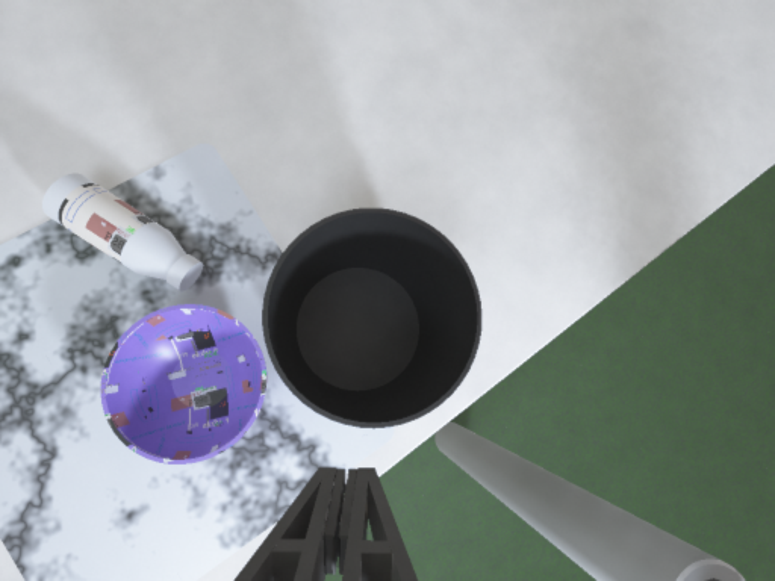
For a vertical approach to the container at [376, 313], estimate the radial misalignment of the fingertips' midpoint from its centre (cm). 6.2 cm
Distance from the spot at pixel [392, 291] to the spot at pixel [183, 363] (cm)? 19.8 cm
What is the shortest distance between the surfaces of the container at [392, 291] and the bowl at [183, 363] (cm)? 2.1 cm
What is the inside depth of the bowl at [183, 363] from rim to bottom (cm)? 4.6 cm
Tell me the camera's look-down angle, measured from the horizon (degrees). 78°
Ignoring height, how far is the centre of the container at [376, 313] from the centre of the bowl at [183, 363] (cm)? 14.5 cm
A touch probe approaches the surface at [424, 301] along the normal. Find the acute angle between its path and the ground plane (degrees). 4°
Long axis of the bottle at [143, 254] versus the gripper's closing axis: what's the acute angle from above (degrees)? 32°
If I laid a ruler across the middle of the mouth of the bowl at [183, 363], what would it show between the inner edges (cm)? 11.6 cm
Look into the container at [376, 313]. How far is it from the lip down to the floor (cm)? 13.9 cm
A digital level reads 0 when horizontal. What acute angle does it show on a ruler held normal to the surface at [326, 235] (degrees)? 2°
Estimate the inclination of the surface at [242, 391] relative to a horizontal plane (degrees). 42°
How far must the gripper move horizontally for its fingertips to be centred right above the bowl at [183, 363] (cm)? 11.4 cm
